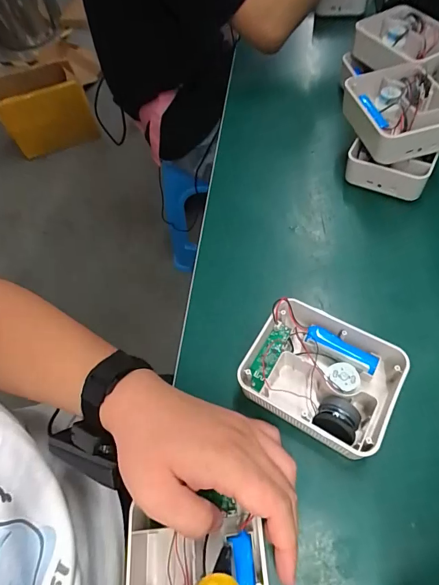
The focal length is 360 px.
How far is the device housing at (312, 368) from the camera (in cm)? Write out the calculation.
Edges: (252, 343), (392, 413)
Physical span ~ 14.5 cm
Span in the image = sqrt((392 - 252)**2 + (413 - 343)**2) = 157 px
Distance = focal length * physical span / span in the image = 360 * 14.5 / 157 = 33.2 cm
